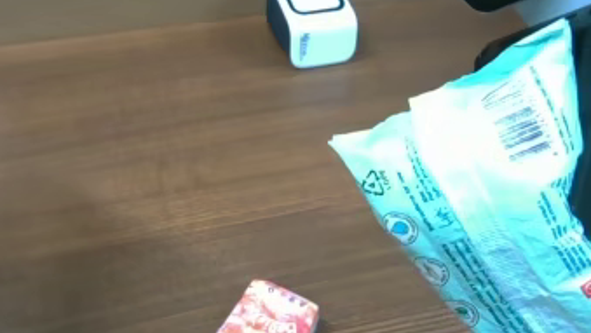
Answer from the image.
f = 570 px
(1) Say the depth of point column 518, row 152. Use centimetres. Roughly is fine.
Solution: Its depth is about 18 centimetres.
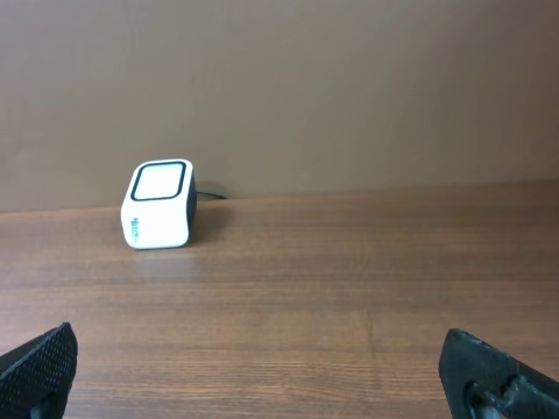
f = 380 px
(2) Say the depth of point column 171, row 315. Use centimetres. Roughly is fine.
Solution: Its depth is about 39 centimetres.
